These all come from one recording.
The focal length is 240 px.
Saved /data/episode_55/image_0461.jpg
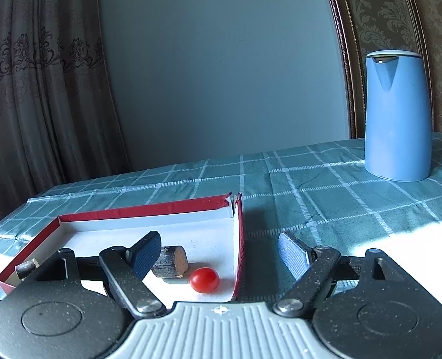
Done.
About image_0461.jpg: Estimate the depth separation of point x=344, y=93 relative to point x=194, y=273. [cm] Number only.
64.4
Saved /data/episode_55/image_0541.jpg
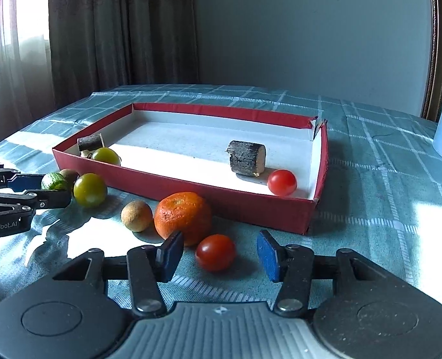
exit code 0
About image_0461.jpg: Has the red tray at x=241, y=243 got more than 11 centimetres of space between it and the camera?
Yes
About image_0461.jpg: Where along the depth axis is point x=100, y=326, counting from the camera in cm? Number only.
4.4
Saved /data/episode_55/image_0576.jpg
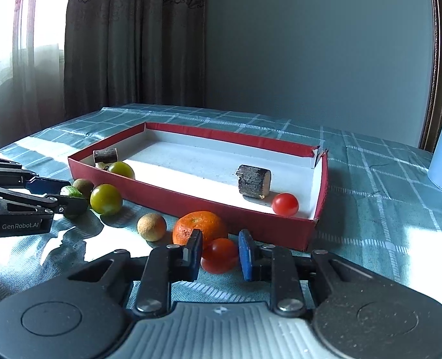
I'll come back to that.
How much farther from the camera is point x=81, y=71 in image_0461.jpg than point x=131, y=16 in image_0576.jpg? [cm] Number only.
20.7
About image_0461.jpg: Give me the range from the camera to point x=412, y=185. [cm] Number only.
32.1
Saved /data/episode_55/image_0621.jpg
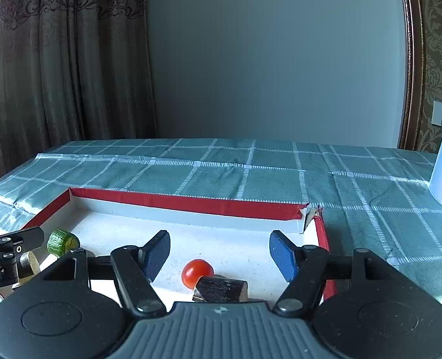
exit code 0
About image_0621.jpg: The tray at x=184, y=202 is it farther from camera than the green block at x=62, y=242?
Yes
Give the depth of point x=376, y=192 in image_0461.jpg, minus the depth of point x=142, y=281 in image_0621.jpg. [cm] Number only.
25.8
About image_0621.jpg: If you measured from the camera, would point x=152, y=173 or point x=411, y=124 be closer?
point x=152, y=173
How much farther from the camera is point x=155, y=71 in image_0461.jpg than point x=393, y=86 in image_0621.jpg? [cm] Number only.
44.2
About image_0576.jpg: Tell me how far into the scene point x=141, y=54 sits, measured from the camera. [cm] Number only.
102.3
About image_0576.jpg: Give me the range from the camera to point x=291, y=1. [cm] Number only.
91.5
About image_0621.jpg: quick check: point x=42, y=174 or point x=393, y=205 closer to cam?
point x=393, y=205
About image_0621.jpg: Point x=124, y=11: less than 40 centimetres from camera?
No
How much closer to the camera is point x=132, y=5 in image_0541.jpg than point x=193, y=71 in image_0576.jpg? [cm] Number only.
50.0
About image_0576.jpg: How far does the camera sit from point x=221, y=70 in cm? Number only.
131.2
